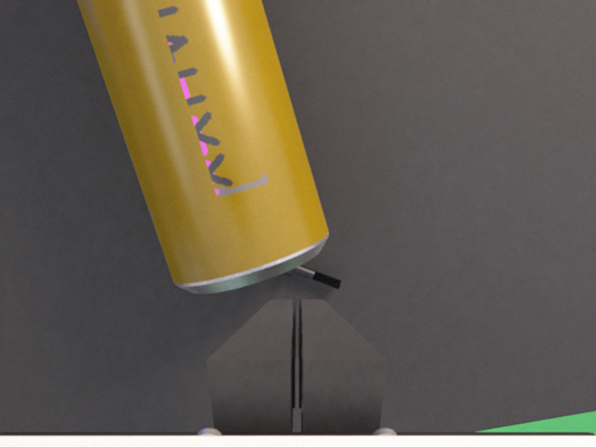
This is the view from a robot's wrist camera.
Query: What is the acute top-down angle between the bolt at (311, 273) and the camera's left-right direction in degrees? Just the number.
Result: 21
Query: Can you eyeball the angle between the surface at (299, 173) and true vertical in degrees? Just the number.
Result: 30
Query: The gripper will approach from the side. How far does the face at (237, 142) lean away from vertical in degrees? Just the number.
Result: 68
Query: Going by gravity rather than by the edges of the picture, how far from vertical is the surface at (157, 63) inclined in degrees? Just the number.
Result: 83
